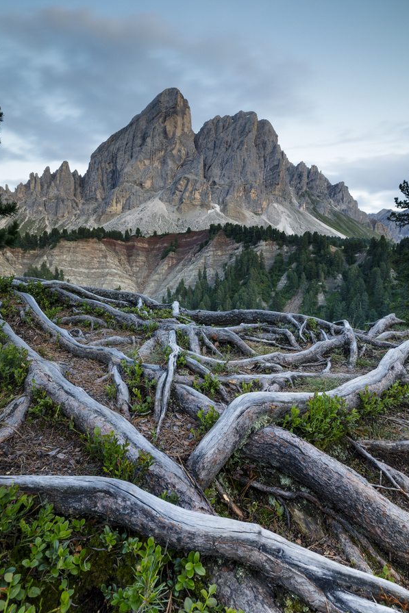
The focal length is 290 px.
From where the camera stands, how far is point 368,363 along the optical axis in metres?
7.45

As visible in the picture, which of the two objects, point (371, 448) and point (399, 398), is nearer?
point (371, 448)

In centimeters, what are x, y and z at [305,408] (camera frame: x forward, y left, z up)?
(429, -154, -157)

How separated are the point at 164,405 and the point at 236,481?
175 centimetres

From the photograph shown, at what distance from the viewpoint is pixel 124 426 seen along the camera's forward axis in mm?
3968

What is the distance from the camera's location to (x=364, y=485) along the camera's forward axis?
3.23m

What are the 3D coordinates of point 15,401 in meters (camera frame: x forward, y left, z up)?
(4.58, 2.98, -1.53)

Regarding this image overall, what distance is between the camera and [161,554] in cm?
231

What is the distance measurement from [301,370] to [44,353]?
618 centimetres

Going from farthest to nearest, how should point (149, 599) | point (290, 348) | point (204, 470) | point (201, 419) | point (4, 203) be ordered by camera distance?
point (4, 203)
point (290, 348)
point (201, 419)
point (204, 470)
point (149, 599)

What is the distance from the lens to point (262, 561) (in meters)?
2.37

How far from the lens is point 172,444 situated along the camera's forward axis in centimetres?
408

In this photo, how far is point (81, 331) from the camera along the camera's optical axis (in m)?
8.53

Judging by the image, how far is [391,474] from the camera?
380 centimetres

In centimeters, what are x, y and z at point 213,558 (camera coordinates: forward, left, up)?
(249, -8, -227)

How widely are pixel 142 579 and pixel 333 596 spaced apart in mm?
1556

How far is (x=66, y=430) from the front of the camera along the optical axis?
4208 mm

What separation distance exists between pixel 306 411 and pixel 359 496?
4.09 ft

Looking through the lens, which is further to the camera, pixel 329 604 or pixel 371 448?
pixel 371 448

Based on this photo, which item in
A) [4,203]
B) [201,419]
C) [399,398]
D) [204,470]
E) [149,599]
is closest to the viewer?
[149,599]

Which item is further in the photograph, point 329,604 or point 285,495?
point 285,495

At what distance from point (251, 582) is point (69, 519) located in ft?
5.85

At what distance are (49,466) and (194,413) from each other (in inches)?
84.4
